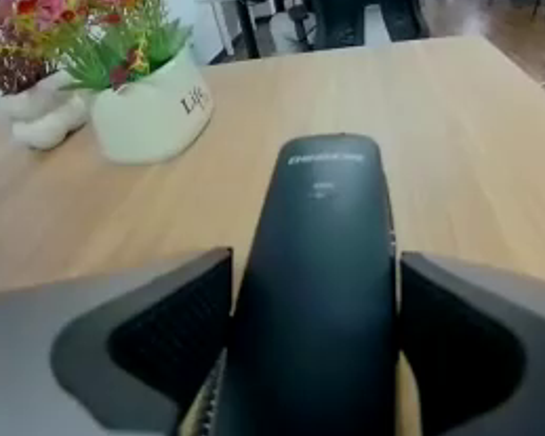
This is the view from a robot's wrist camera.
Question: From this vantage point, how far off is the spot at (194, 186)? (in centimetres) Answer in JSON.
Answer: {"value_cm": 26.1}

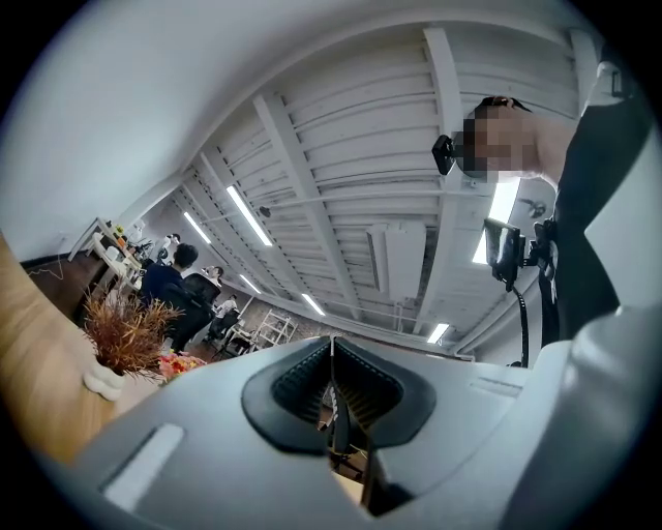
Question: From this vantage point, how far off is the spot at (322, 165)? (in centimetres) Answer in JSON.
Answer: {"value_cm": 183.3}

